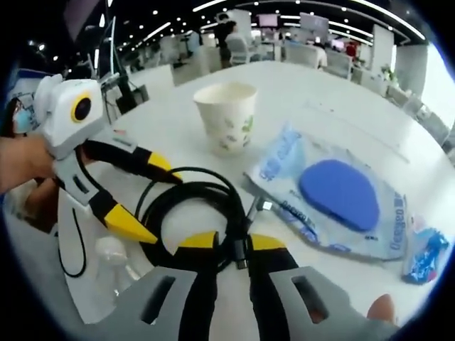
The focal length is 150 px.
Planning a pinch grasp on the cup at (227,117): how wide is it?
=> 0.057 metres
